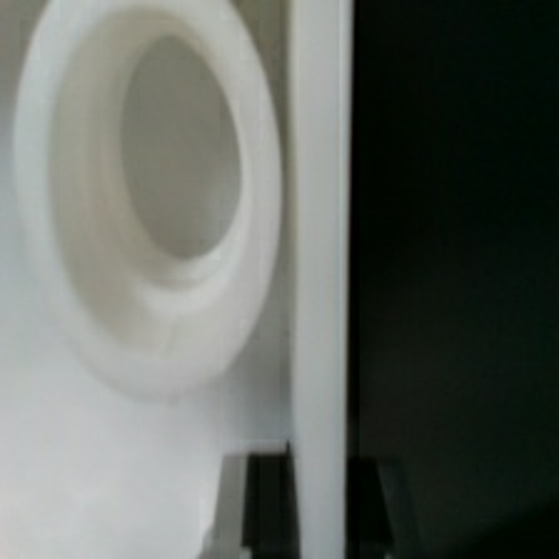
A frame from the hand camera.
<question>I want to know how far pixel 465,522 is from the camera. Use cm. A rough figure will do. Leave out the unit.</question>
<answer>12</answer>
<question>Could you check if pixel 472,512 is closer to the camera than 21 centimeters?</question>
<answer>yes</answer>
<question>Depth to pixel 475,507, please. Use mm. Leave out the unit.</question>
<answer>115</answer>
